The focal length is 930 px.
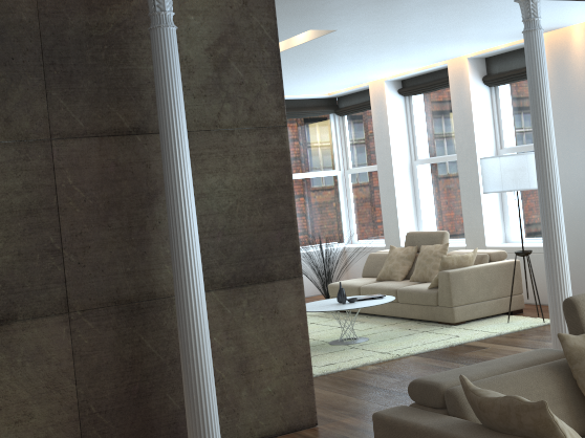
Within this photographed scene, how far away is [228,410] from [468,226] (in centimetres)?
628

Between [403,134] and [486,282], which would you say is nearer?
[486,282]

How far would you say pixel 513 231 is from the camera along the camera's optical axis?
444 inches

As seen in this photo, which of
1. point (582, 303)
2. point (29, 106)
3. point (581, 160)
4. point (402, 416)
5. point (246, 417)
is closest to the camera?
point (402, 416)

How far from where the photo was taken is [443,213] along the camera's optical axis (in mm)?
12488

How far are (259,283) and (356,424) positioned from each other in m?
1.14

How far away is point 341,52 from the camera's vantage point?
983 cm

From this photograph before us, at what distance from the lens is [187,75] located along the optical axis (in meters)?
5.85

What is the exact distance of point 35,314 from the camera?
5397 millimetres

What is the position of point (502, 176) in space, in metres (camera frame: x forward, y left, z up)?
(9.06, -2.08, 0.42)

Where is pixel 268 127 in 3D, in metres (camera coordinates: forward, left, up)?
(6.11, 0.15, 0.60)

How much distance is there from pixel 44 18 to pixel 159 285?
5.60ft

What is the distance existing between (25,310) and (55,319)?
170 mm

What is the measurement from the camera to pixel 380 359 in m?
8.21

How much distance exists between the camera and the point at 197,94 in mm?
5884

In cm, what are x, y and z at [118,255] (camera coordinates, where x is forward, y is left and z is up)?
(563, 102, -21)

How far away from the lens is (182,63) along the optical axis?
584 cm

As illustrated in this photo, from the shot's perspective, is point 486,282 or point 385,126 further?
point 385,126

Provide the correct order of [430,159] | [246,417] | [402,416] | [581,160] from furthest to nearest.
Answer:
[430,159], [581,160], [246,417], [402,416]

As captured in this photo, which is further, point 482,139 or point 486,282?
point 482,139

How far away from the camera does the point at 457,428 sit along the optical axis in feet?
11.7

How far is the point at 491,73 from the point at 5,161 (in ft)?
24.0

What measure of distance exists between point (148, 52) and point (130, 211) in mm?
975
